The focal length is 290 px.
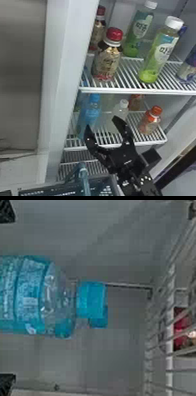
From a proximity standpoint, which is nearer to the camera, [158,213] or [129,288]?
[158,213]

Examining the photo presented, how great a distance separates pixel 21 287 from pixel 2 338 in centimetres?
34.0

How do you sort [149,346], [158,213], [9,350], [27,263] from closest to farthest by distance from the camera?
[27,263] < [158,213] < [149,346] < [9,350]

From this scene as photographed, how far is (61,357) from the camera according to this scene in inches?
20.45

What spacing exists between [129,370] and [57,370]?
12.9cm

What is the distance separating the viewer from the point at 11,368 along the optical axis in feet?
1.697

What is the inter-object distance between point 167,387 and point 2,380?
0.184 m

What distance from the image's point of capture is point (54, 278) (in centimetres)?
23.2

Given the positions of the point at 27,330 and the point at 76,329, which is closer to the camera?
the point at 27,330

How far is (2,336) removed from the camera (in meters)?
0.528

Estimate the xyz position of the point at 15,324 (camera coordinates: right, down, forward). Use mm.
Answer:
(-63, 20, 225)

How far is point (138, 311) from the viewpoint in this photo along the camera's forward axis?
1.718 ft

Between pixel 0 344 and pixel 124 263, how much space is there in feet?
0.902

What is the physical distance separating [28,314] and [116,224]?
0.463 feet

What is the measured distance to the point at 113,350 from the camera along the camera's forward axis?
516mm

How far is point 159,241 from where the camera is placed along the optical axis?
1.086ft

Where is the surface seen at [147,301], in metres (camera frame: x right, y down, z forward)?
(0.091, 0.007, 0.513)

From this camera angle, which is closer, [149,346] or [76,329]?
[149,346]

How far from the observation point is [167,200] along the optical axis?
0.247 m

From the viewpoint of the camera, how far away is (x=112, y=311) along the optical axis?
52.8cm

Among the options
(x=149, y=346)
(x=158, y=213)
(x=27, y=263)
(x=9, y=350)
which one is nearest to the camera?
(x=27, y=263)

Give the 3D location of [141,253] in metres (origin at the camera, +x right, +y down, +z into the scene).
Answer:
(0.056, -0.058, 0.367)

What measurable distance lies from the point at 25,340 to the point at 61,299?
0.316 meters
